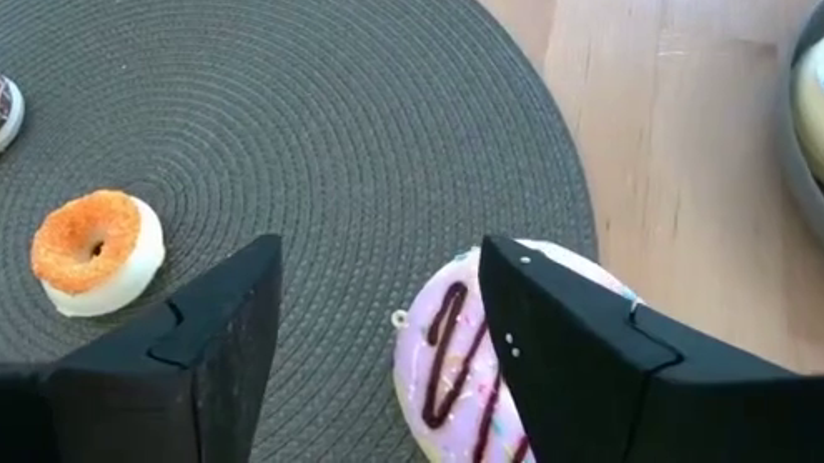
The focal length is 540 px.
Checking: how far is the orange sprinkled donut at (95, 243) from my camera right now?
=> 21.0 centimetres
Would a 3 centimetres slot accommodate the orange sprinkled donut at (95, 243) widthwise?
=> no
